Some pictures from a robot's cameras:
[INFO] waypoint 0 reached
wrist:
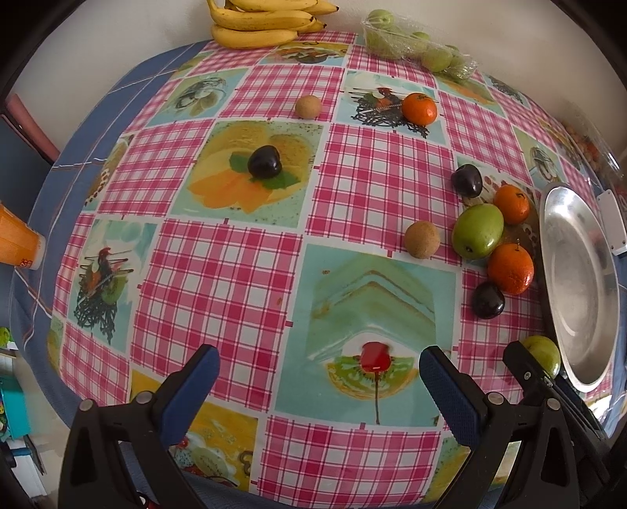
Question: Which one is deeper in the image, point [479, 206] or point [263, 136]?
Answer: point [263, 136]

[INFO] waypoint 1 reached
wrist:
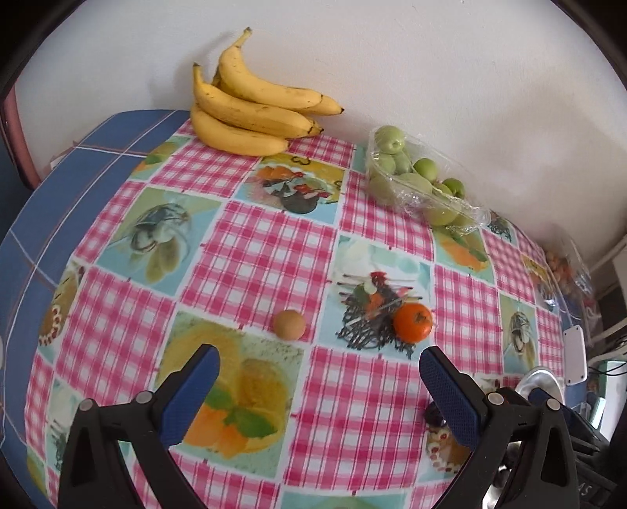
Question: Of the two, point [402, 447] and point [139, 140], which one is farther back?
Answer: point [139, 140]

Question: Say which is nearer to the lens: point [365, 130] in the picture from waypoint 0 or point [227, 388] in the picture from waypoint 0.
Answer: point [227, 388] in the picture from waypoint 0

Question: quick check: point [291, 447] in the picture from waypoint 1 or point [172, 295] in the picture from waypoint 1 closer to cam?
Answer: point [291, 447] in the picture from waypoint 1

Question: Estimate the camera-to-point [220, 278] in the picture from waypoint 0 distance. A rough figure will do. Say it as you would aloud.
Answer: sixteen centimetres

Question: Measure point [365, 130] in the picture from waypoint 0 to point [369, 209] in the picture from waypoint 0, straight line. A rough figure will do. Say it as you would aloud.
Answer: nine centimetres

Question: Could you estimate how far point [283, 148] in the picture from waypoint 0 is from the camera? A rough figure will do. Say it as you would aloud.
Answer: nineteen centimetres

